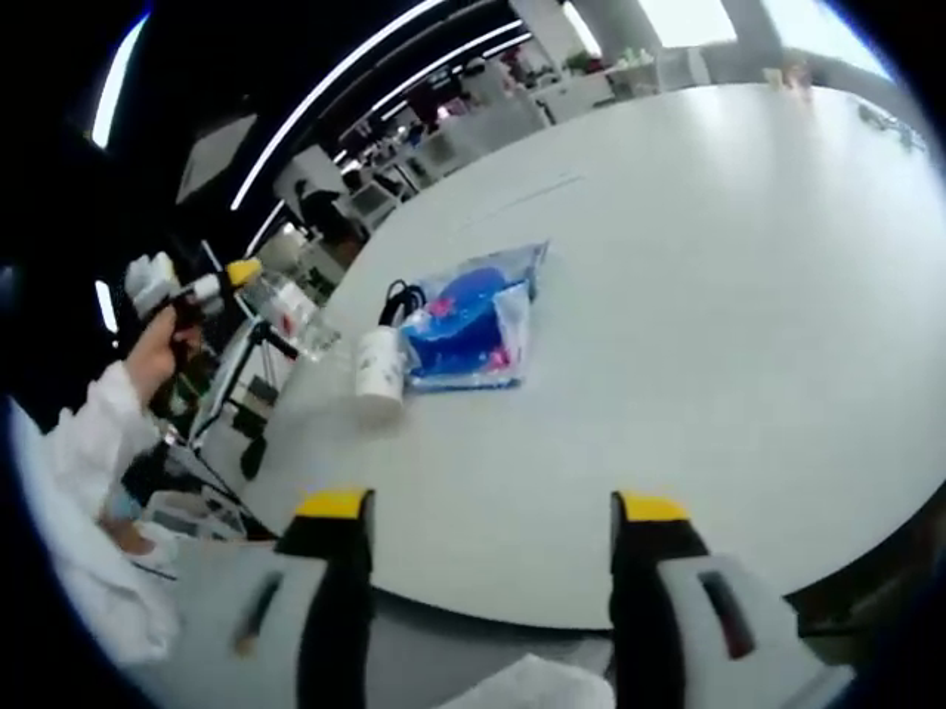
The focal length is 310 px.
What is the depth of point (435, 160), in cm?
226.3
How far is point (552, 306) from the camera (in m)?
0.292
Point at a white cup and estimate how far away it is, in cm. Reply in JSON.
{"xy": [379, 355], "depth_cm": 30.7}
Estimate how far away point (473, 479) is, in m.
0.224
